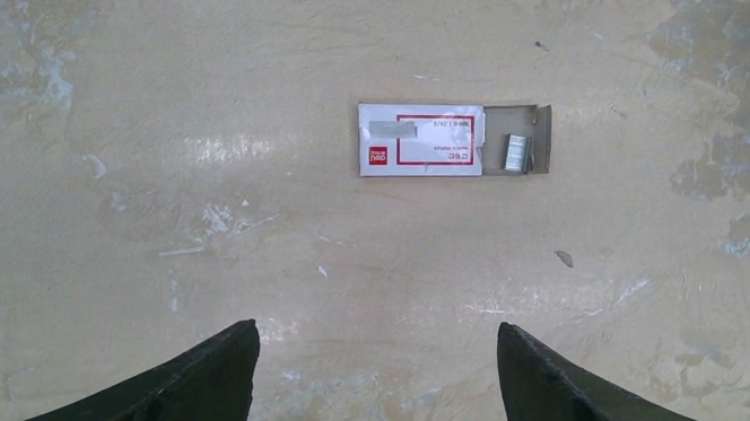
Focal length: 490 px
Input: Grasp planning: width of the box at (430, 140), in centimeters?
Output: Approximately 3.8 centimeters
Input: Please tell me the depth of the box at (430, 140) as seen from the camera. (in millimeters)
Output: Approximately 266 millimeters
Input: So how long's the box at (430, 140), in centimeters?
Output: Approximately 10.7 centimeters
